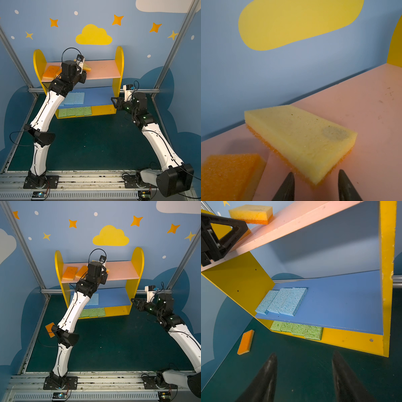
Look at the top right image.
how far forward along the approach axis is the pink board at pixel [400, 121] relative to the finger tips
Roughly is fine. Roughly 6 cm
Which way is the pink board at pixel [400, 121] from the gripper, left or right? Right
